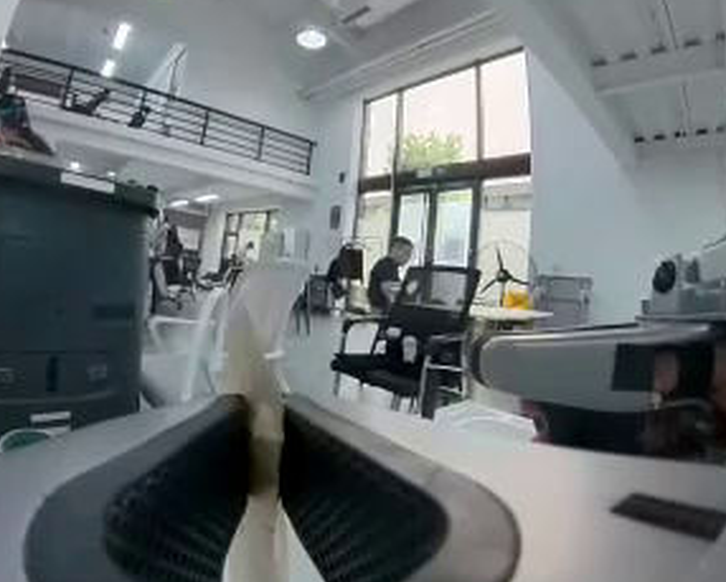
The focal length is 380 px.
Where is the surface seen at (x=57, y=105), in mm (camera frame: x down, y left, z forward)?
(-2523, 4272, 3851)

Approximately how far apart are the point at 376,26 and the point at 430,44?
120.4 cm

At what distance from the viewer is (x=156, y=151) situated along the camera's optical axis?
200.18 inches

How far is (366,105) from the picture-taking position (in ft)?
22.224

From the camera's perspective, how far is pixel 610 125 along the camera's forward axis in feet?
9.803

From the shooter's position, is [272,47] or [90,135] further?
[272,47]

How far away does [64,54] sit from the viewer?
157.96 inches

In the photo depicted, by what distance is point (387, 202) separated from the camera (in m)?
6.468

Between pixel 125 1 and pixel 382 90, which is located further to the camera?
pixel 382 90

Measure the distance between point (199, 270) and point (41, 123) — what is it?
12.475ft

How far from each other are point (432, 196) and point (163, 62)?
5.101 metres

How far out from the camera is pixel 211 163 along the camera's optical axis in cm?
577.9

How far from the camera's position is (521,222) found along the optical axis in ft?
16.616

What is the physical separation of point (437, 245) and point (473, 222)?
2.127 feet

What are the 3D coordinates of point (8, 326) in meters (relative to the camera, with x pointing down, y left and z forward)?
(0.112, 0.706, 0.585)

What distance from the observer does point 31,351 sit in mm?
636

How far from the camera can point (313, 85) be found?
663.8cm

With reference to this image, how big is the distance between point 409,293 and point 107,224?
5.528ft

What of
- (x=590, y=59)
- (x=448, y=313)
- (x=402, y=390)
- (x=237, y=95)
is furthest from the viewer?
(x=237, y=95)

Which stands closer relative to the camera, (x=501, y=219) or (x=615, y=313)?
(x=615, y=313)

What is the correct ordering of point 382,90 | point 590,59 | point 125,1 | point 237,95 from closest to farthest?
point 590,59
point 125,1
point 237,95
point 382,90

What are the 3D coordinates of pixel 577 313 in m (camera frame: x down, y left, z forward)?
(0.304, -2.317, 4.154)

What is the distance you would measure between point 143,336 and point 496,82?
5.909 metres
